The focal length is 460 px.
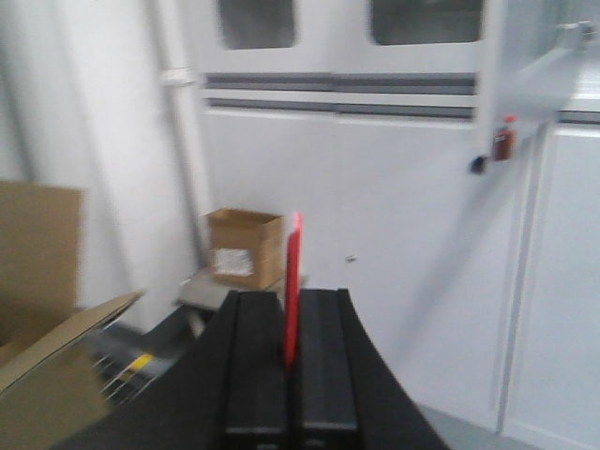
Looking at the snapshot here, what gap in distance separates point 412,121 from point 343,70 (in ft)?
0.65

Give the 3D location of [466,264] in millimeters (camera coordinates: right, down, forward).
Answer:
(416, 144, 1097)

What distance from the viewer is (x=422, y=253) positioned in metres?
1.15

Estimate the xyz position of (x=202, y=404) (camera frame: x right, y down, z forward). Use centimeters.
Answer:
(-1.4, 3.2, 7.4)

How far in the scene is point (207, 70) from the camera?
1.28 metres

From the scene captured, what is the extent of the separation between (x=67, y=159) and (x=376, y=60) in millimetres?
912

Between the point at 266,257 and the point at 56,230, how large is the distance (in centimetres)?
58.5

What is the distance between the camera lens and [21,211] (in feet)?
2.92

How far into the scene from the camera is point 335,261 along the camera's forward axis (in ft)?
4.30

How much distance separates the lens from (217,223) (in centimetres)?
133.7

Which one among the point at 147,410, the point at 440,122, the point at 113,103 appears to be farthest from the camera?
the point at 113,103

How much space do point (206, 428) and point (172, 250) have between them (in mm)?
1601

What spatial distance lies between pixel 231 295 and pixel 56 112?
136.0 centimetres

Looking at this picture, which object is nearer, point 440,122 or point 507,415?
point 440,122

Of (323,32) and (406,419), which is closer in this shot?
(406,419)

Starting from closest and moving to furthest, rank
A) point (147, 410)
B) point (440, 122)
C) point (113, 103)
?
1. point (147, 410)
2. point (440, 122)
3. point (113, 103)

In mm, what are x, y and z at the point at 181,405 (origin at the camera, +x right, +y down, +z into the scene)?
(-17, 32, 73)

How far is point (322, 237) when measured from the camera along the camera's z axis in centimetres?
130.2

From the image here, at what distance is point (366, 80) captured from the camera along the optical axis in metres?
1.04

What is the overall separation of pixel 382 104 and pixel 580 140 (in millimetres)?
392

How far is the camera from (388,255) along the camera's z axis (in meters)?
1.21

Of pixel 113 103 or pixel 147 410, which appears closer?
pixel 147 410

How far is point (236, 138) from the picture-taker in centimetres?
132.7
